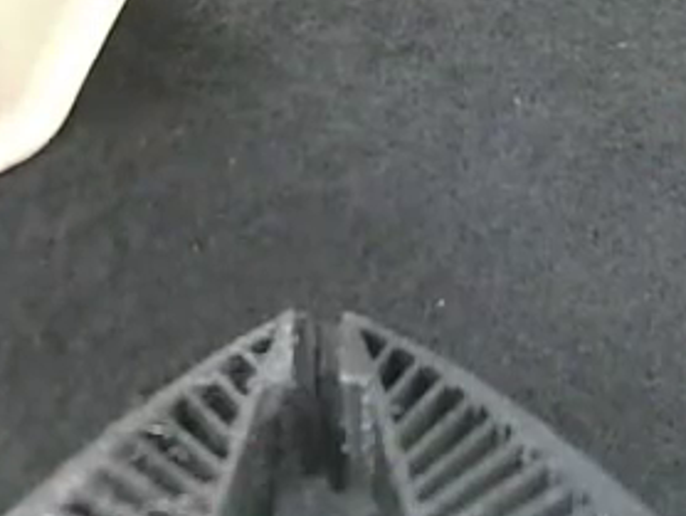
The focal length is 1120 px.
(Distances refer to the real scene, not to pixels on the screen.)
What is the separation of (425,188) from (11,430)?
0.07 meters

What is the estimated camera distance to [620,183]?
18.7 cm

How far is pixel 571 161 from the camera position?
0.19 metres

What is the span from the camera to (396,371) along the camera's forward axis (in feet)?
0.41

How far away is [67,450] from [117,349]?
1.6cm

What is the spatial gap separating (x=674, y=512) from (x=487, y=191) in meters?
0.06

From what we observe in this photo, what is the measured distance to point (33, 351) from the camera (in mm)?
175

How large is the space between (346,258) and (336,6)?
4.9 centimetres

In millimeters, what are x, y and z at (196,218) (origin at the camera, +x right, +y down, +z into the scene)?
(-24, -6, 183)

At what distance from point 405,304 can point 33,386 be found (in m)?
0.06

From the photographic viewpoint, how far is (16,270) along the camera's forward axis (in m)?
0.18

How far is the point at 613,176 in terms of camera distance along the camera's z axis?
187 mm

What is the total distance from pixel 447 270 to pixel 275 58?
4.9 centimetres

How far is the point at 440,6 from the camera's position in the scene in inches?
7.86

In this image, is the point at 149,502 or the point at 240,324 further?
the point at 240,324

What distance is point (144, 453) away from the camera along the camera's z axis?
108 millimetres

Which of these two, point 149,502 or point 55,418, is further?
point 55,418

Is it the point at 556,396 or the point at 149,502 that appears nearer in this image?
the point at 149,502

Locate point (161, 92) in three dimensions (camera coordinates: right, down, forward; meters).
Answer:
(-0.031, -0.028, 0.192)

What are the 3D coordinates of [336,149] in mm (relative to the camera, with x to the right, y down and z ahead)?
(-1, -18, 188)

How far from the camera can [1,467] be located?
0.552 ft
